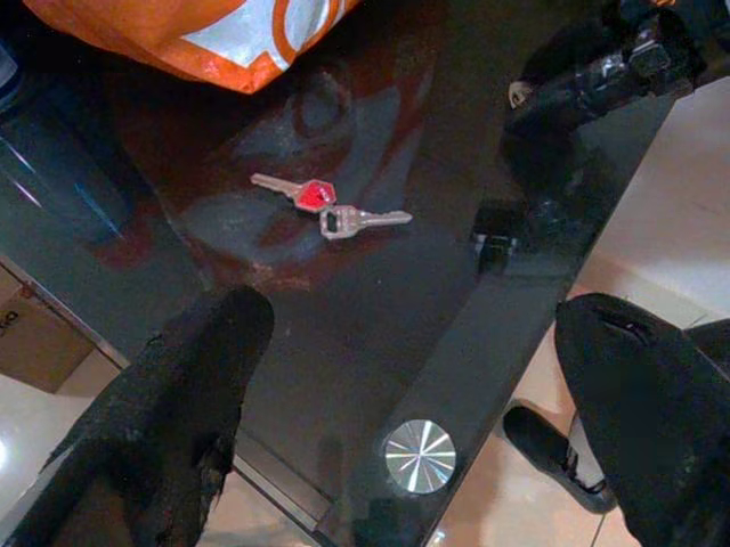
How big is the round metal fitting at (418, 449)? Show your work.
Physical size ≈ 3.0 cm
Edge pixels: (416, 419), (422, 495)
Size in pixels = √((422 − 416)² + (495 − 419)²) = 76 px
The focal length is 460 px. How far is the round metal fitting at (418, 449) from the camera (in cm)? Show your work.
Distance from the camera = focal length × physical size ÷ size in pixels = 460 × 3.0 ÷ 76 = 18.2 cm
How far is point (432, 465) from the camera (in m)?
0.191
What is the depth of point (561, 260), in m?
0.234
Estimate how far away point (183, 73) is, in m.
0.265
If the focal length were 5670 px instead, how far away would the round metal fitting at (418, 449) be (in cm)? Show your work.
Distance from the camera = focal length × physical size ÷ size in pixels = 5670 × 3.0 ÷ 76 = 223.8 cm
